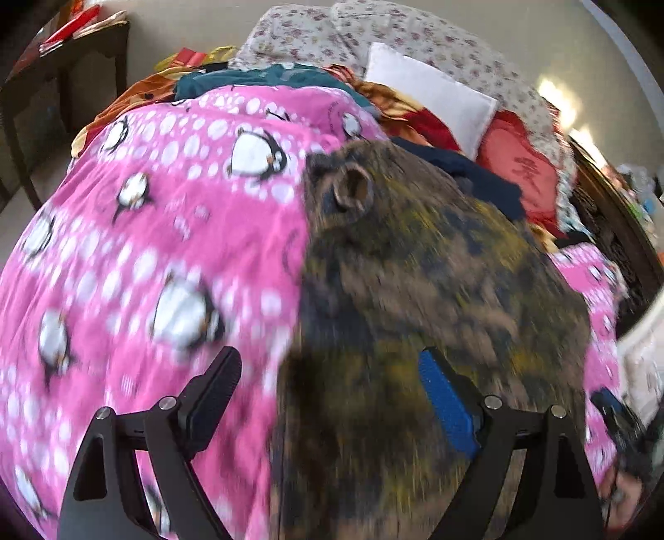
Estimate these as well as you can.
[request] Is the distance from the camera to point (320, 492) smaller than the distance from the camera to the pink penguin blanket at (166, 233)?
[reply] Yes
[request] Say the depth of point (440, 332).
[reply] 17.8 cm
[request] How much distance separates the camera from point (251, 207)?
[reply] 18.9 cm
[request] Checking: how far is the pink penguin blanket at (166, 233) from point (426, 175)?
[reply] 23.0 cm
[request] Quick one: depth of point (426, 175)?
[reply] 21.6 cm
[request] For this photo, is point (280, 235) or point (462, 82) closer to the camera?
[reply] Point (280, 235)
[request] Along the viewing direction, how far away is point (167, 139)?
[reply] 17.9 cm
